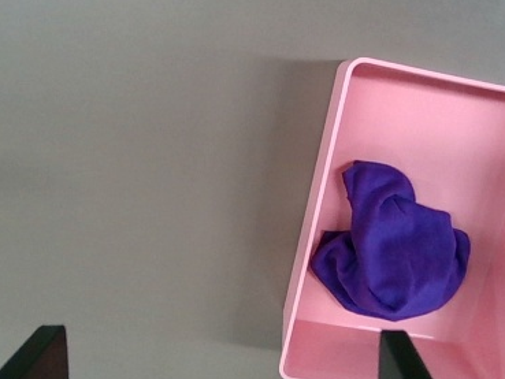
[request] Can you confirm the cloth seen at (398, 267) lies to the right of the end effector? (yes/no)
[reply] yes
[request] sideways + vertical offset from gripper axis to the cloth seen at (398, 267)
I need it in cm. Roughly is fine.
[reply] 15 centimeters to the right / 10 centimeters down
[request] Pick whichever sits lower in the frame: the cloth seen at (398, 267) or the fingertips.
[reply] the fingertips
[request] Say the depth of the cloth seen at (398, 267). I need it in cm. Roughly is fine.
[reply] 53 centimeters
